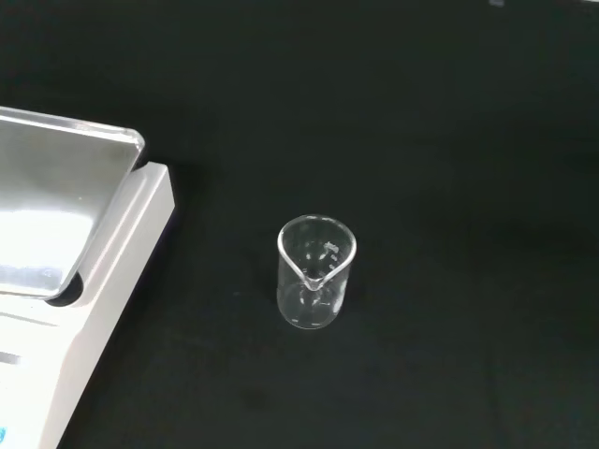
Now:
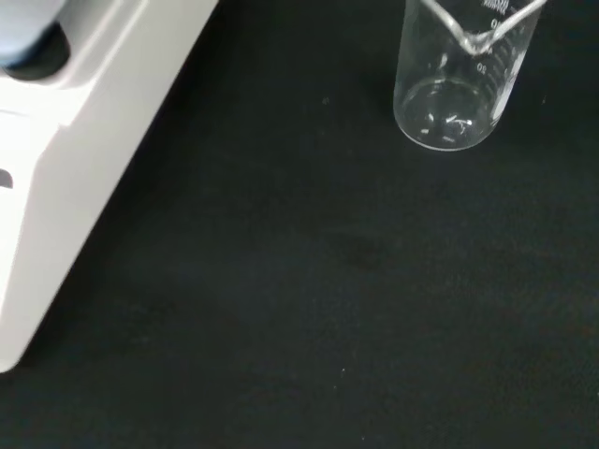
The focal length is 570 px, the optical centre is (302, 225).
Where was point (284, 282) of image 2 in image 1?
[207, 420]
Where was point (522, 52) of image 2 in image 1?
[345, 281]
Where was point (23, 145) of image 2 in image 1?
[54, 345]
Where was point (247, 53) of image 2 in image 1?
[185, 259]
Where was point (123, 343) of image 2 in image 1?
out of view
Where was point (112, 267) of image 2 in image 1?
[96, 413]
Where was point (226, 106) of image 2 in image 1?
[171, 297]
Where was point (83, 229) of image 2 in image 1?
[80, 390]
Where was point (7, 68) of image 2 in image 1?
[49, 301]
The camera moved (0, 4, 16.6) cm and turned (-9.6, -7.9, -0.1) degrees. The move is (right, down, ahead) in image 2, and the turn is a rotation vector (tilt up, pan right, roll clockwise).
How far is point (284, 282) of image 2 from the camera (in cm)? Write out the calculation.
In image 1: (207, 420)
Lens distortion: small
With the camera's turn undone = (207, 420) rotated by (9.6, 7.9, 0.1) degrees = (289, 316)
Parallax in y = 316 - 282 = 34 px
Pixels from centre = 316 - 225 = 91 px
Depth = (focal length · move down - pixels from centre · move ahead) / parallax = (570 · 4 - 91 · 16.6) / 34 = (2280 - 1510.6) / 34 = 769.4 / 34 = 22.6 cm
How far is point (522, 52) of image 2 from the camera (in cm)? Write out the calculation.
In image 1: (345, 281)
Lens distortion: small
With the camera's turn undone = (345, 281) rotated by (9.6, 7.9, 0.1) degrees = (425, 185)
Parallax in y = 185 - 52 = 133 px
Pixels from centre = 185 - 225 = -40 px
Depth = (focal length · move down - pixels from centre · move ahead) / parallax = (570 · 4 - (-40) · 16.6) / 133 = (2280 - (-664)) / 133 = 2944 / 133 = 22.1 cm
